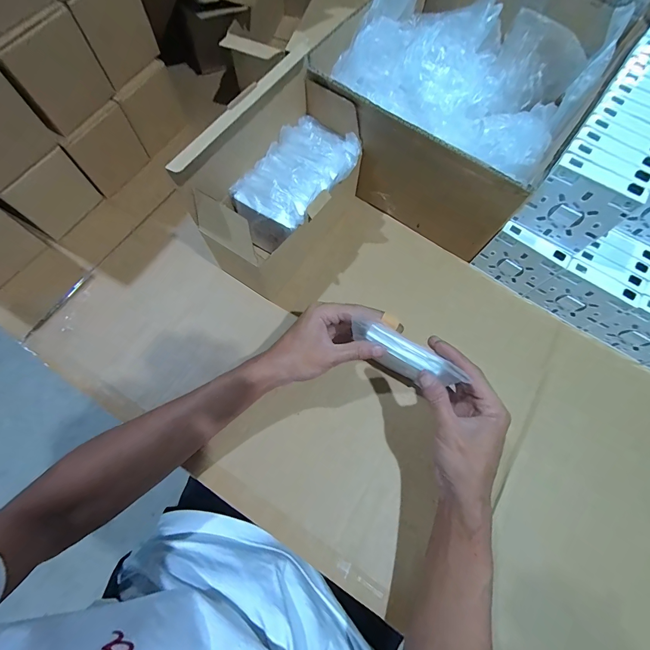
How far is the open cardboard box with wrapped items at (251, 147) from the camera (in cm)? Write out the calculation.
Edges: (353, 104), (210, 250)
Real span ≈ 25.0 cm
Apparent span = √((353 - 210)² + (250 - 104)²) = 204 px
Focal length ≈ 320 px
Depth = focal length · real span / apparent span = 320 · 25.0 / 204 = 39.2 cm
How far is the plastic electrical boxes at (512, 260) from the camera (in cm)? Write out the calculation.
Edges: (471, 263), (564, 273)
Real span ≈ 12.3 cm
Apparent span = √((564 - 471)² + (273 - 263)²) = 94 px
Depth = focal length · real span / apparent span = 320 · 12.3 / 94 = 41.9 cm
